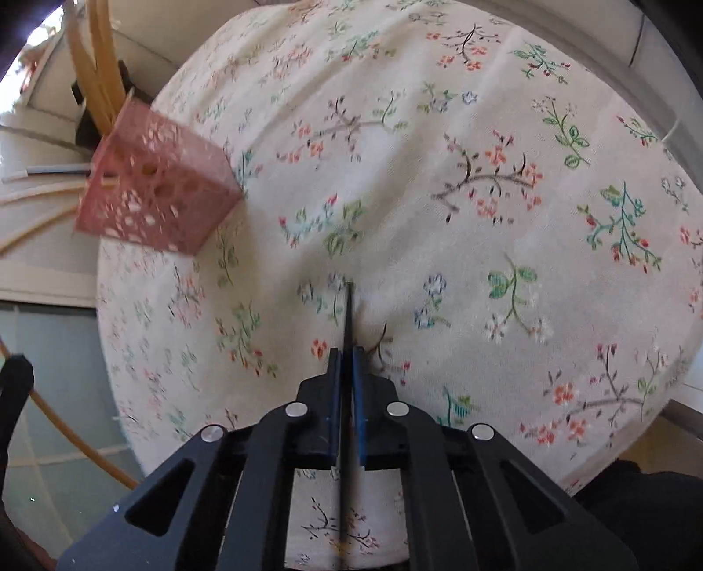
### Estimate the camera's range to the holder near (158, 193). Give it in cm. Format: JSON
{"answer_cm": 12}

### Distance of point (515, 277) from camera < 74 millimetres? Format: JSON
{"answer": false}

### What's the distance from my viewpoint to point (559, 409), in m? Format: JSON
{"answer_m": 0.08}

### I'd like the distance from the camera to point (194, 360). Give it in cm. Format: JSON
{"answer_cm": 17}

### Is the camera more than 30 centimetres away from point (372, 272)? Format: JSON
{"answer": false}

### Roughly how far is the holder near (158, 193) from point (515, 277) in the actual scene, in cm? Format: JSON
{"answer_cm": 19}

